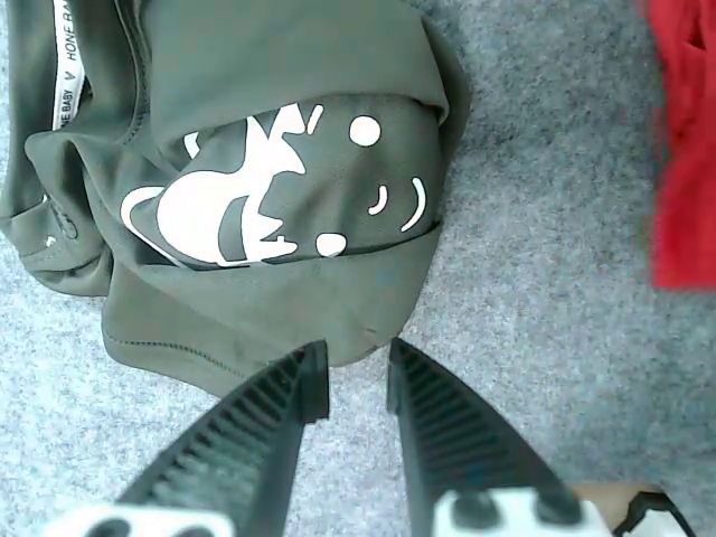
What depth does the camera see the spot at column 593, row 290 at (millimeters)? around 212 mm
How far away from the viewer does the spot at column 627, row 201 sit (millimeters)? around 203 mm
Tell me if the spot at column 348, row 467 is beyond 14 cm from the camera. yes
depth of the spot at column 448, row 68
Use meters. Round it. around 0.18 m
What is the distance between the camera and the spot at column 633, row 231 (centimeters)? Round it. around 21 cm
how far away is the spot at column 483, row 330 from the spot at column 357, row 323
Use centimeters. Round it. around 6 cm
